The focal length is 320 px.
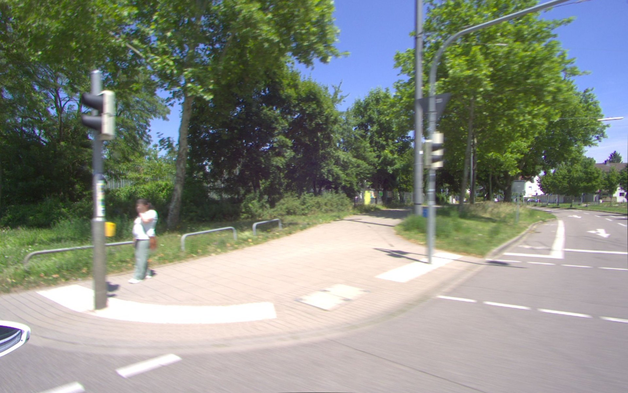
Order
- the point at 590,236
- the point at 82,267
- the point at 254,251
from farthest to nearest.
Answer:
the point at 590,236 → the point at 254,251 → the point at 82,267

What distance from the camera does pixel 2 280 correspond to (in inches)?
216

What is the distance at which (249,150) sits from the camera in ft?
73.3

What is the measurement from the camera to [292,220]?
15.6 metres

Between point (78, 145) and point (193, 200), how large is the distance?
9.45 metres

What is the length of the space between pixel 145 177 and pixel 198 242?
1648 centimetres

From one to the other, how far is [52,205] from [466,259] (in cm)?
1898

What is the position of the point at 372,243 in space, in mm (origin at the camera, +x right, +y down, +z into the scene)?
(1864, 1261, 10300)

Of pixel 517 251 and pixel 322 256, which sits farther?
pixel 517 251

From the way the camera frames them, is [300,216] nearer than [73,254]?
No

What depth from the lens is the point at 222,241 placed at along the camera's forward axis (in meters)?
9.10

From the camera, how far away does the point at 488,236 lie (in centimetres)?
1200

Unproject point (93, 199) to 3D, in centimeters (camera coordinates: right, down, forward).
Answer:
(-1345, -17, 1955)

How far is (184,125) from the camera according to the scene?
497 inches

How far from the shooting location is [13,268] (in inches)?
228

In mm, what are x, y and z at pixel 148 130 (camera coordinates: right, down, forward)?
(-14784, -6173, 28553)

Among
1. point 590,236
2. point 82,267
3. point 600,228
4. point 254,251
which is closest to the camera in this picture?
point 82,267

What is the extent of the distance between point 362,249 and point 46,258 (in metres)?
7.36

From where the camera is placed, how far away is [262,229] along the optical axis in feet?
39.6

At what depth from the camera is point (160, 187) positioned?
63.4 feet

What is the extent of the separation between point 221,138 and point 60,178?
9295 mm

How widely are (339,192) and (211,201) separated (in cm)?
913

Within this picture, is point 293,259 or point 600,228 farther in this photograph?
point 600,228
